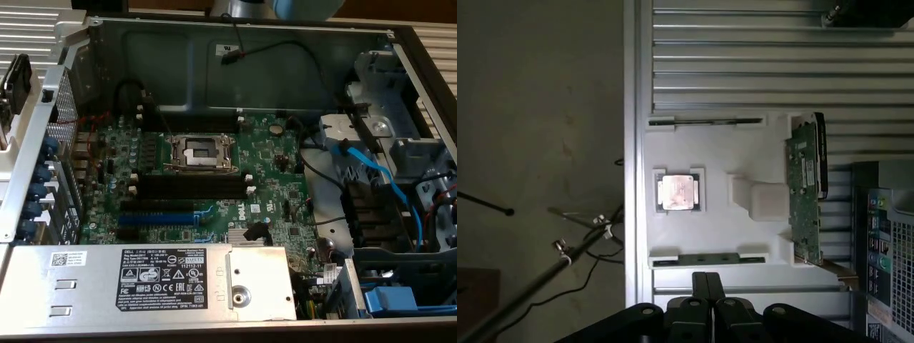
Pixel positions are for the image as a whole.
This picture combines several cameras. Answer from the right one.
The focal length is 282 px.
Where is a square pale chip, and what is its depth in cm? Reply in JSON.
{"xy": [676, 191], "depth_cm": 34.1}
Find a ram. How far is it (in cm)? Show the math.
Position in the image: (700, 258)
Edge pixels: (652, 261), (765, 257)
Size in pixels = sqrt((765 - 652)**2 + (261 - 257)**2) = 113 px
Actual size ~ 13.6 cm
Distance = focal length * actual size / size in pixels = 282 * 13.6 / 113 = 33.9 cm
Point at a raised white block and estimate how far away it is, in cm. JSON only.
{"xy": [765, 201], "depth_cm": 21.4}
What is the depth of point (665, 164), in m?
0.354
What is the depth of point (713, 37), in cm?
36.1
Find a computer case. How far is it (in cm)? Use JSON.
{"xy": [885, 286], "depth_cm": 31.8}
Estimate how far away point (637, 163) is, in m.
0.363
